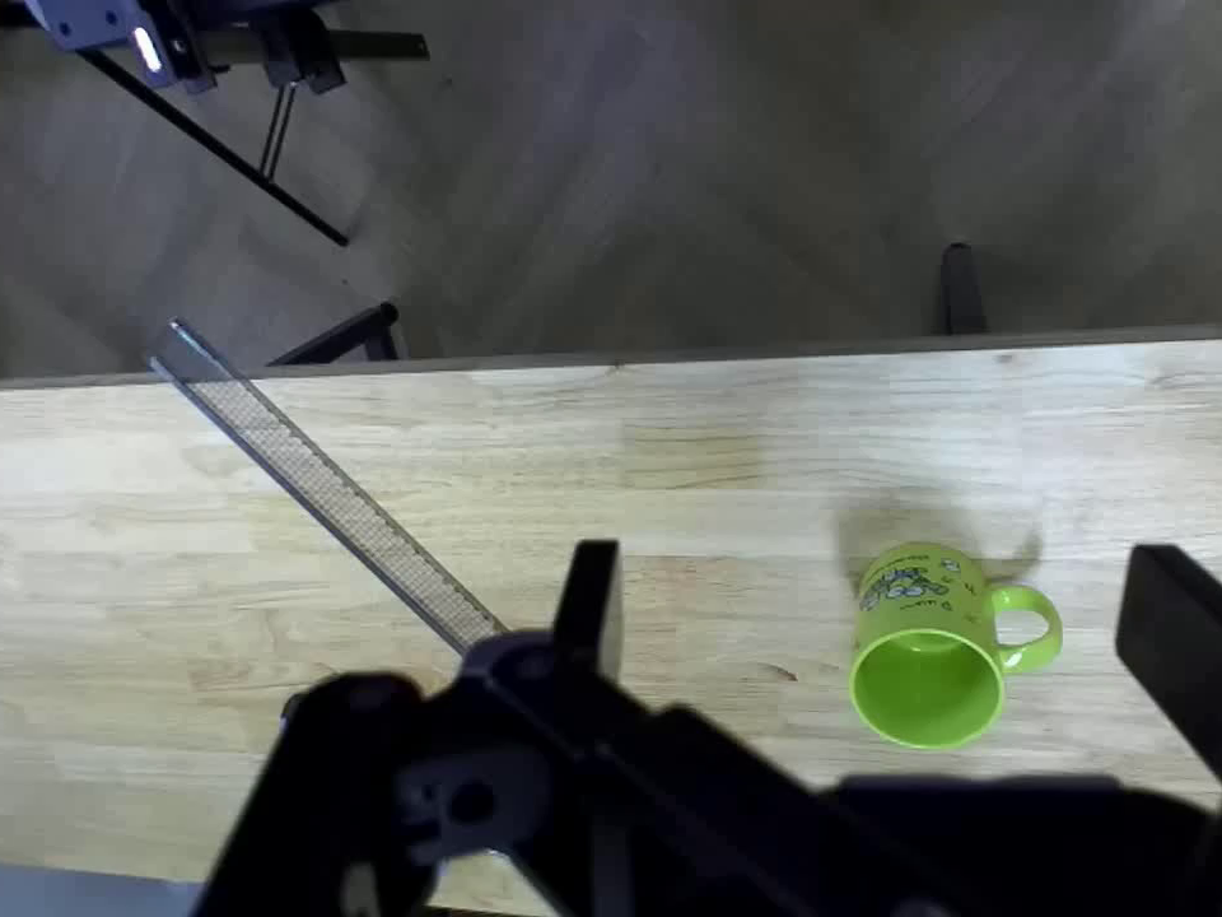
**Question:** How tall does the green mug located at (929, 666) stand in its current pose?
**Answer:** 0.096 m

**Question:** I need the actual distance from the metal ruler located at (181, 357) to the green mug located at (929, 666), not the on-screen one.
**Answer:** 0.554 m

